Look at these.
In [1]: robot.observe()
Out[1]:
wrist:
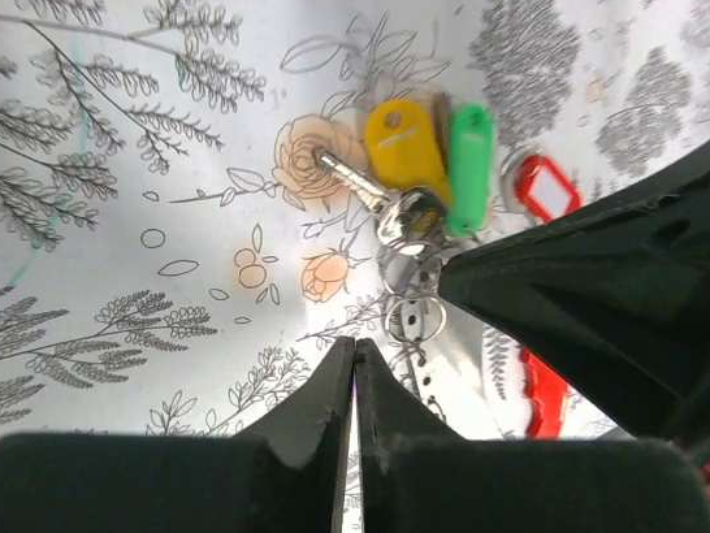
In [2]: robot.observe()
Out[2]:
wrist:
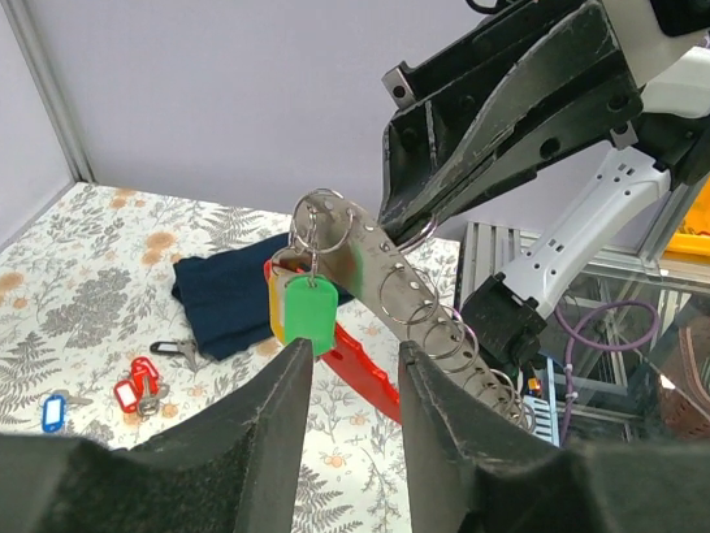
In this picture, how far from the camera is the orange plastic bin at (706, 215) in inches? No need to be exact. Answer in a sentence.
The camera is separated from the orange plastic bin at (706, 215) by 35 inches.

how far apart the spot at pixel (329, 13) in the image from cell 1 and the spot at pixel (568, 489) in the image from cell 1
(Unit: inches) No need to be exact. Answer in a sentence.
The segment joining the spot at pixel (329, 13) in the image from cell 1 and the spot at pixel (568, 489) in the image from cell 1 has a length of 6 inches.

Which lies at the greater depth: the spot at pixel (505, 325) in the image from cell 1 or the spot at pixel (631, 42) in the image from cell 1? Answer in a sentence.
Of the spot at pixel (505, 325) in the image from cell 1 and the spot at pixel (631, 42) in the image from cell 1, the more distant from the viewpoint is the spot at pixel (631, 42) in the image from cell 1.

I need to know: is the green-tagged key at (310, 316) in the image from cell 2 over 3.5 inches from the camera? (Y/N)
Y.

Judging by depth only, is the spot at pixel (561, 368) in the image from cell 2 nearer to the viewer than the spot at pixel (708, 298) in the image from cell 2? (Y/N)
Y.

